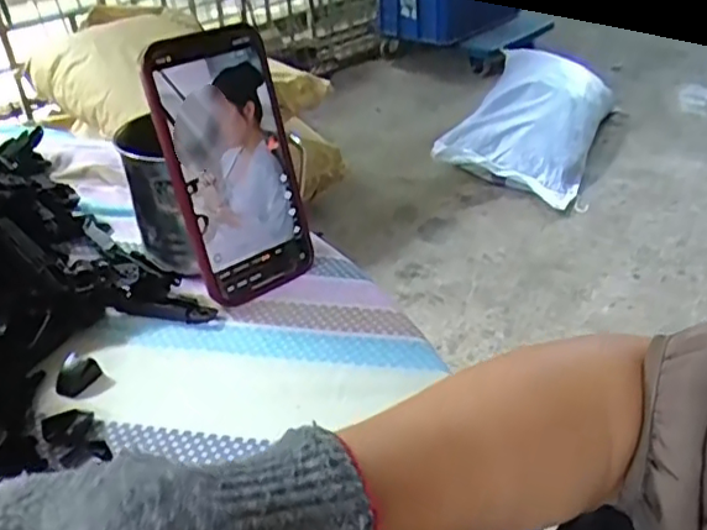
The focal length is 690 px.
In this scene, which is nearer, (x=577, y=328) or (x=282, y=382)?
(x=282, y=382)

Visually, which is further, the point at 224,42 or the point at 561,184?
the point at 561,184

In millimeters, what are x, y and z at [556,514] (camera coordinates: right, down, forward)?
(83, 101, 283)

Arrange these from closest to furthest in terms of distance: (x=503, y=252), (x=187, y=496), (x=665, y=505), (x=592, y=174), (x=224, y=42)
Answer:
(x=187, y=496), (x=665, y=505), (x=224, y=42), (x=503, y=252), (x=592, y=174)

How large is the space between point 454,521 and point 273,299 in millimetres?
222

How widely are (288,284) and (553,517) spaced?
229 mm

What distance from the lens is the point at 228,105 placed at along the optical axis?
411 millimetres

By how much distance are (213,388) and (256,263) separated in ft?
0.316

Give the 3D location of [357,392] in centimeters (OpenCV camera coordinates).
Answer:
(0.2, 6.8, 37.4)

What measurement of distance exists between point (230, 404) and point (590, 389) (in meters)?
0.181

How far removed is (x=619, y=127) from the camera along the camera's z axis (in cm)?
246.0

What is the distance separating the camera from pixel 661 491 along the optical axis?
0.906 ft

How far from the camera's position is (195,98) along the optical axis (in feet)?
1.308

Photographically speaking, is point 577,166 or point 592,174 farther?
point 592,174

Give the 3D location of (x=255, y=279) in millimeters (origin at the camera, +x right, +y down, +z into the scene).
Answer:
(-62, 9, 442)

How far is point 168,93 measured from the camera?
392mm

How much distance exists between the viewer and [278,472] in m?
0.206

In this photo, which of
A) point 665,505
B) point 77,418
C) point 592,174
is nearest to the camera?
point 665,505

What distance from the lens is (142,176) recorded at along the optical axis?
1.448ft

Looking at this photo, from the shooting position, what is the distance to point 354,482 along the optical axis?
0.698 ft

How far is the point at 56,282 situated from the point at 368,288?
19.0 cm

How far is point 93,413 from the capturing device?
36.5 cm

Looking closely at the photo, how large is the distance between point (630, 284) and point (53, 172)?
5.060ft
